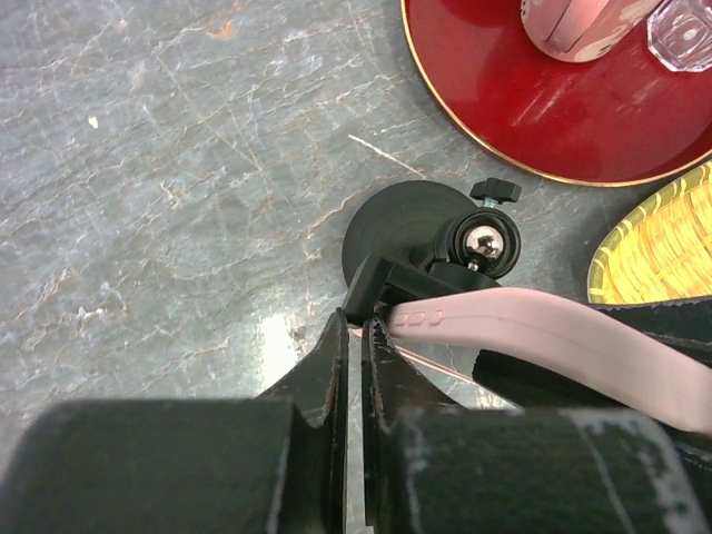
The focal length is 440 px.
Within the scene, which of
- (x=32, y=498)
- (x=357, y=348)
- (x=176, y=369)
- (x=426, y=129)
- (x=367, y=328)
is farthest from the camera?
(x=426, y=129)

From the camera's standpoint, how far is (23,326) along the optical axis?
32.1 centimetres

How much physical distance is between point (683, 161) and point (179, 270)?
395 millimetres

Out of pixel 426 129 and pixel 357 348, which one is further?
pixel 426 129

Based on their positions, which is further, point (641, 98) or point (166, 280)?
point (641, 98)

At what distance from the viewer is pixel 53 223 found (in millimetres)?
330

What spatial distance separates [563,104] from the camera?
1.154 ft

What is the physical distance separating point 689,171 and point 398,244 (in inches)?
8.70

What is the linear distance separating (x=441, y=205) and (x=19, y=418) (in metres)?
0.35

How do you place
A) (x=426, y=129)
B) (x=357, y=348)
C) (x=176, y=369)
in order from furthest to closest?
1. (x=426, y=129)
2. (x=176, y=369)
3. (x=357, y=348)

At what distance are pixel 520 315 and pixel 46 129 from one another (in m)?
0.40

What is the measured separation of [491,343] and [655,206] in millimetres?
304

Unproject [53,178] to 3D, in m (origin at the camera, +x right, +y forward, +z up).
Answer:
(-0.239, 0.333, 0.070)

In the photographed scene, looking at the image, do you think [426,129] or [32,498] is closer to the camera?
[32,498]

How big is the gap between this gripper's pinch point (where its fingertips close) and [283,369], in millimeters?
194

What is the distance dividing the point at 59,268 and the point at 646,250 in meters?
0.45

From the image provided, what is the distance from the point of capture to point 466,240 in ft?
0.51

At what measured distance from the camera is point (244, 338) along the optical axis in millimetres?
327

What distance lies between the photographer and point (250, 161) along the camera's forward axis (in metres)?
0.34

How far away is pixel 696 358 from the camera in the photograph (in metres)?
0.08

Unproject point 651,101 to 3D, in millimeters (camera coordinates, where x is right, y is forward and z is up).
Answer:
(239, 356, 138)

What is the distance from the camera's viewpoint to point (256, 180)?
0.34 meters

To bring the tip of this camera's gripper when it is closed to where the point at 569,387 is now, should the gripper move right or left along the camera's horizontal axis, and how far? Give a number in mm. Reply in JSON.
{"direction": "right", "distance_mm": 45}

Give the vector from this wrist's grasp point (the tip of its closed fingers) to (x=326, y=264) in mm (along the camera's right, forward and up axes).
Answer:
(-26, 186, 22)

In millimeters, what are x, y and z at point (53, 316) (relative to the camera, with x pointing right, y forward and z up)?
(-231, 323, -36)

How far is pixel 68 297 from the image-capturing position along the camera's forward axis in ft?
1.06

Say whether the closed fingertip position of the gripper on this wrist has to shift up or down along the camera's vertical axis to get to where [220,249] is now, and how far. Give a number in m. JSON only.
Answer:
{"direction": "up", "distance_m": 0.033}
